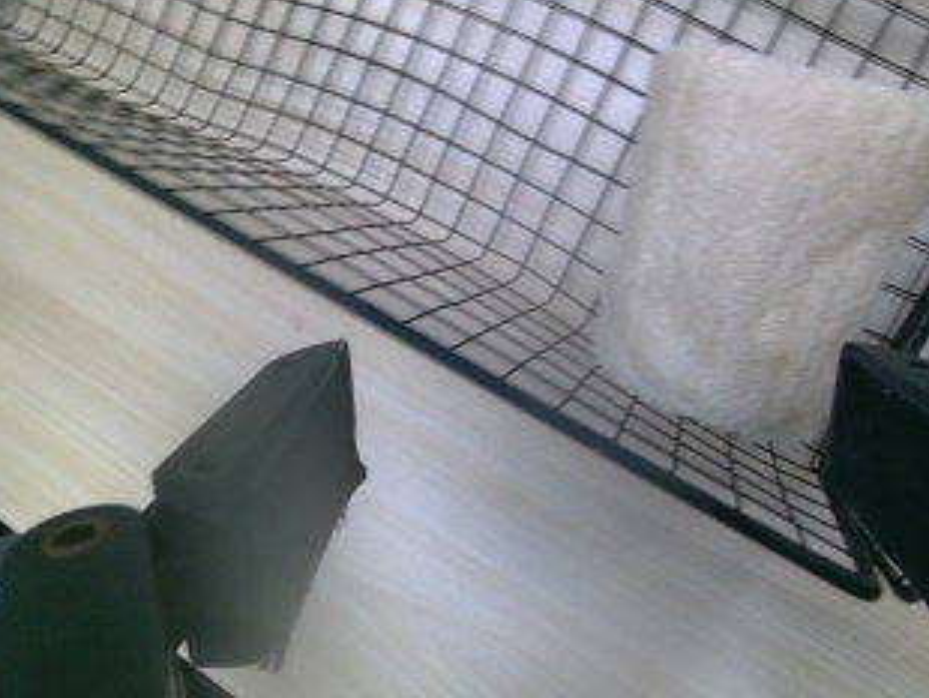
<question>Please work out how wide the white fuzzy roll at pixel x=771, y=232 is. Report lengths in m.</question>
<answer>0.056</answer>
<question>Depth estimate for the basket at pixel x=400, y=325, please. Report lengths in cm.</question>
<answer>13.5</answer>
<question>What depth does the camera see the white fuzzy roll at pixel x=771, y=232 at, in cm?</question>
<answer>12.7</answer>
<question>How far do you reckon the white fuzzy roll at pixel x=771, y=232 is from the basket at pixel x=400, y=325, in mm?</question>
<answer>77</answer>
